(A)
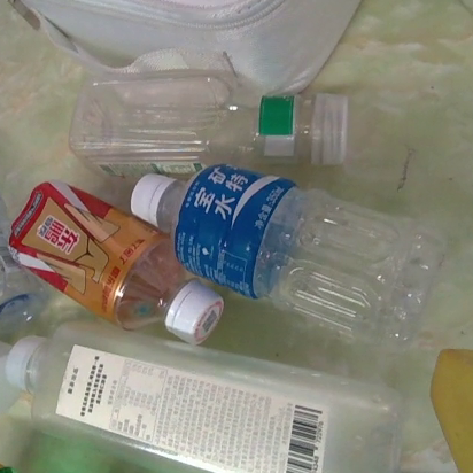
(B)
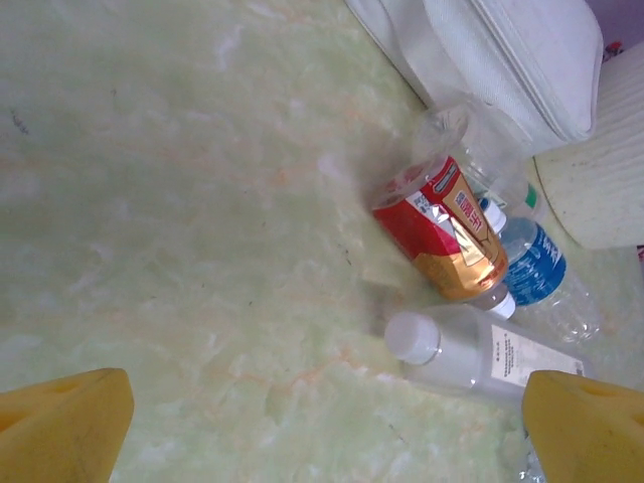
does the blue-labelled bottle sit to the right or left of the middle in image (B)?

right

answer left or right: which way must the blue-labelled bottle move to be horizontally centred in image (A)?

left

